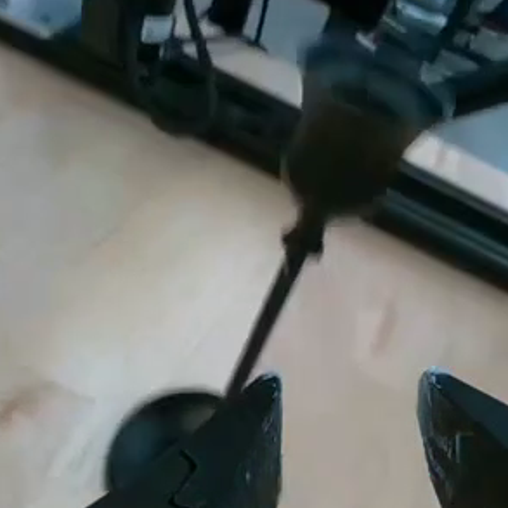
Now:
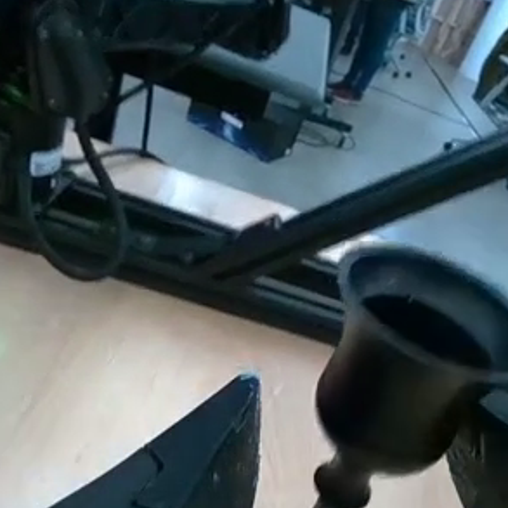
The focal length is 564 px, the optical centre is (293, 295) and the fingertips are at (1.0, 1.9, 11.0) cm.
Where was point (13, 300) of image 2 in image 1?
[115, 149]
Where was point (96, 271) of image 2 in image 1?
[185, 127]
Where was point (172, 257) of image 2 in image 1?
[257, 130]
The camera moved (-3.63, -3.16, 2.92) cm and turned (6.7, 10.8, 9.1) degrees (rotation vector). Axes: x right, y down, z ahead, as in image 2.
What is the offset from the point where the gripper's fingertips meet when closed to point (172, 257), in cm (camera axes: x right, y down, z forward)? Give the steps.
Match in image 1: (257, 130)
Lens distortion: small
Corrected for the turn = (257, 130) rotated by (-6.7, -10.8, -9.1) degrees = (129, 211)
Parallax in y = 211 − 257 = -46 px
Pixels from centre = 211 − 295 = -84 px
Depth = (focal length × move down − pixels from centre × move ahead) / parallax = (564 × (-3.16) − (-84) × 2.92) / (-46) = (-1782.24 − (-245.28)) / (-46) = -1536.96 / (-46) = 33.4 cm
Right of the camera = (x − centre x) × depth / focal length = (172 − 293) × 33.4 / 564 = -7.2 cm
Down from the camera = (y − centre y) × depth / focal length = (257 − 295) × 33.4 / 564 = -2.3 cm
Offset = (right, down, depth) − fingertips = (-7.2, -2.3, 33.4) − (1.0, 1.9, 11.0) = (-8.2, -4.2, 22.4) cm
Between the fingers? no
